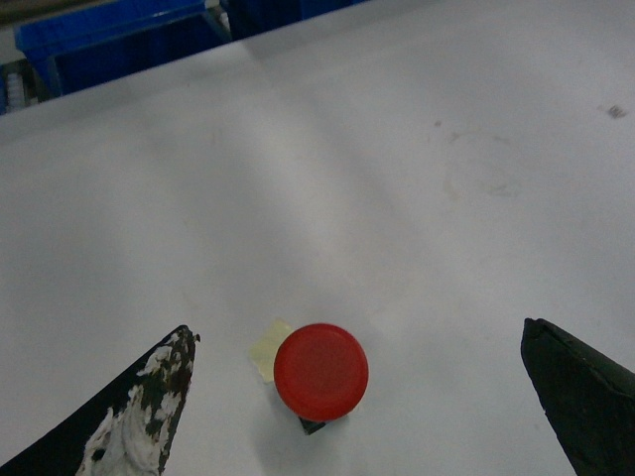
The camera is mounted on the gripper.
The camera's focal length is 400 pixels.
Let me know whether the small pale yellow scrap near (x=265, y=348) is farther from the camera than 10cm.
Yes.
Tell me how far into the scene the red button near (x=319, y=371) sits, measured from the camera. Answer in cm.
~15.7cm.
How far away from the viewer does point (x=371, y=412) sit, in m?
~0.216m.
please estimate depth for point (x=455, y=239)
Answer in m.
~0.270m.
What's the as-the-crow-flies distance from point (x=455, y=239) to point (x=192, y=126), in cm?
~21.5cm.
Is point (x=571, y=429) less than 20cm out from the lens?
Yes.
